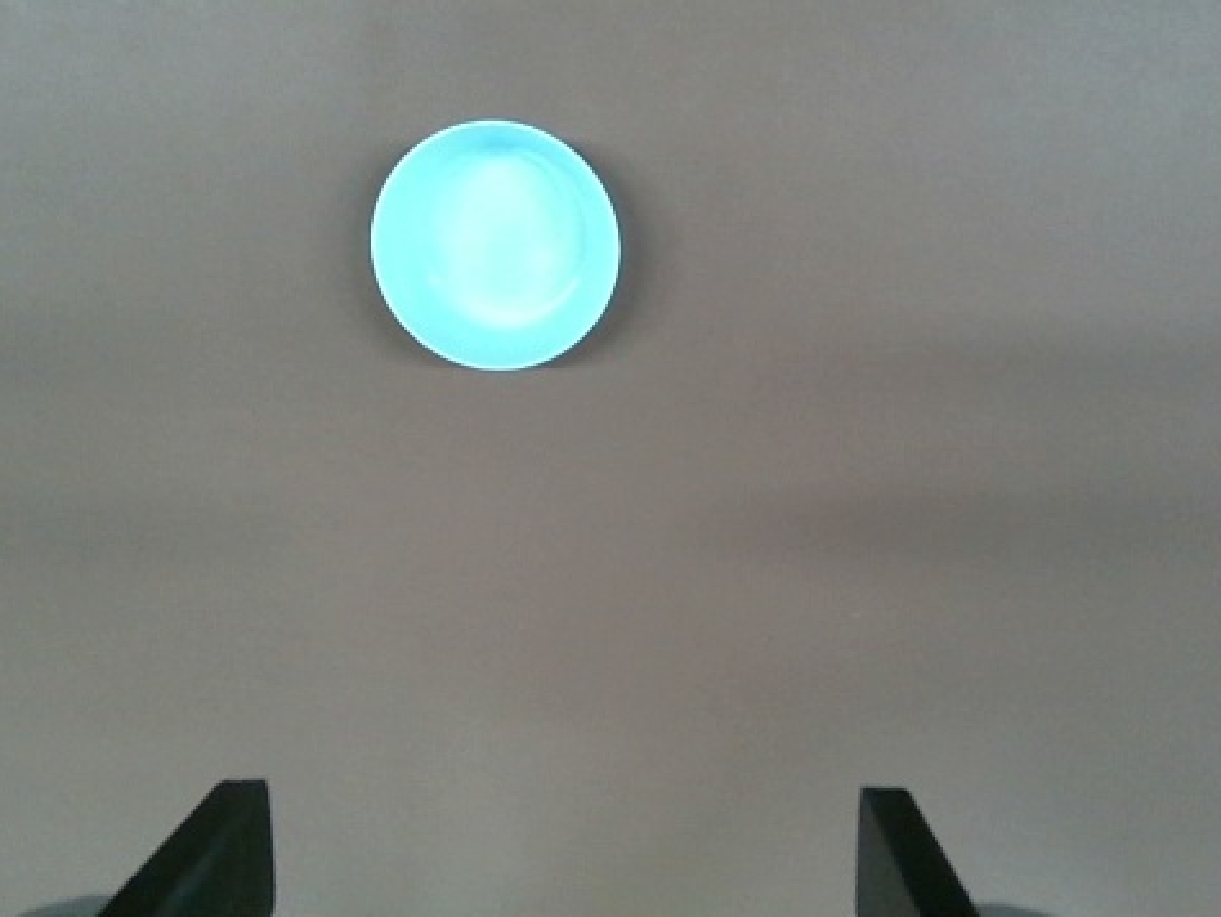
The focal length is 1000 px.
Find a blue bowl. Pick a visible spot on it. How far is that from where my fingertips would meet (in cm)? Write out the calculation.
Where the fingertips would meet: at (574, 810), depth ≈ 16.4 cm
Blue bowl: at (493, 225), depth ≈ 51.7 cm
Forward = object depth - fingertip depth = 51.7 - 16.4 = 35.3 cm
Right of the fingertips ≈ -6.5 cm
Down from the fingertips ≈ -17.5 cm
Total distance = √(forward² + right² + down²) = √(35.3² + (-6.5)² + (-17.5)²) = 39.9 cm
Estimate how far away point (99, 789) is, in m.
0.617
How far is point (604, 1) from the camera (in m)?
0.490
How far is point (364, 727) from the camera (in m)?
0.609
